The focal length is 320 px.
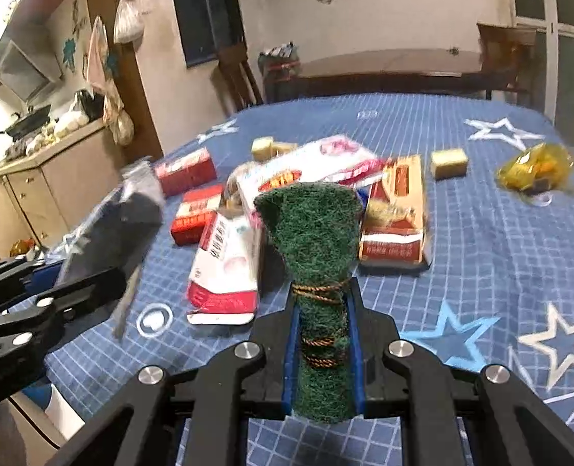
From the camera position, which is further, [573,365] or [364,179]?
[364,179]

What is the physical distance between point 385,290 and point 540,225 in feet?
0.592

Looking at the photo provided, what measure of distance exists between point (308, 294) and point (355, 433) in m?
0.112

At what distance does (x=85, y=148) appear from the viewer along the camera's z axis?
1371 mm

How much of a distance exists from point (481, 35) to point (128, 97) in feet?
6.994

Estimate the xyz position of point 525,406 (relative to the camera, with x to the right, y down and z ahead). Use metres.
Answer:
(0.051, 0.040, 0.047)

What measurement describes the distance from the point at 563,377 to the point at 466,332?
0.081m

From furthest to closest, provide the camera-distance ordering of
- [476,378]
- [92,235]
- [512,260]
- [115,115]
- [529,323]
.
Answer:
[115,115], [512,260], [529,323], [92,235], [476,378]

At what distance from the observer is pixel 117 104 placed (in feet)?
4.390

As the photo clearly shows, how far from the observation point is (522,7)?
1231 millimetres

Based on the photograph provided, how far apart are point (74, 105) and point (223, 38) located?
1.187 meters

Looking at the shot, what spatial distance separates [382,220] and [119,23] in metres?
1.539

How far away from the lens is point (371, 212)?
10.73 inches

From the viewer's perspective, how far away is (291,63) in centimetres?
208.1

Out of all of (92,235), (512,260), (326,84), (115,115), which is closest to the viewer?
(92,235)

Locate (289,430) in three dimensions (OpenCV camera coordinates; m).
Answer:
(-0.002, 0.118, 0.161)

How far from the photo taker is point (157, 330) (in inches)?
9.76

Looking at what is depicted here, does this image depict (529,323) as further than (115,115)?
No

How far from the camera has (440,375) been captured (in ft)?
0.209

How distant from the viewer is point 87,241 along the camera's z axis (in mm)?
123

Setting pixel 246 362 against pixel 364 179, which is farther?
pixel 364 179

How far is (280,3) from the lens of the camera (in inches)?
78.15

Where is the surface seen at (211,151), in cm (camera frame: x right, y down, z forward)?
(-15.2, -15.8, 59.3)
